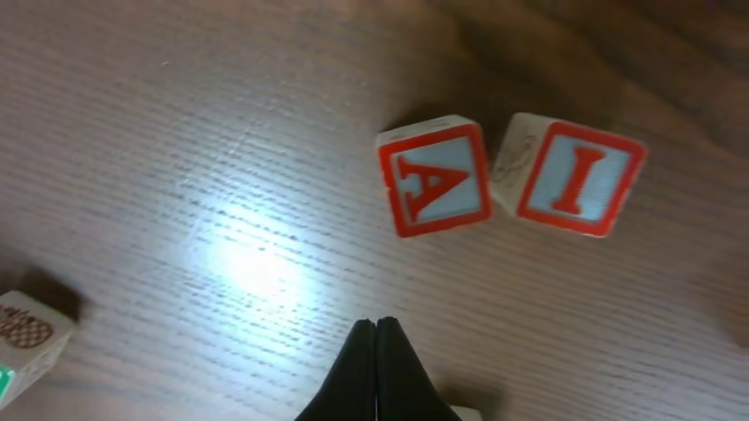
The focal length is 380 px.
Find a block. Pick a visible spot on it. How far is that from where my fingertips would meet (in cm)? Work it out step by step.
Where the fingertips would meet: at (370, 348), depth ~ 9.5 cm
Block: at (568, 165), depth ~ 10.5 cm
Forward = object depth - fingertip depth = 10.5 - 9.5 = 1.0 cm
Right of the fingertips ~ 5.5 cm
Down from the fingertips ~ -4.7 cm
Total distance = sqrt(forward**2 + right**2 + down**2) = sqrt(1.0**2 + 5.5**2 + (-4.7)**2) = 7.3 cm
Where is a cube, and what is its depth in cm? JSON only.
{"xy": [35, 328], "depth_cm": 15.3}
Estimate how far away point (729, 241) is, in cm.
14.3
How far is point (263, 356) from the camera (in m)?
0.167
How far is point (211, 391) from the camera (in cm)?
17.4
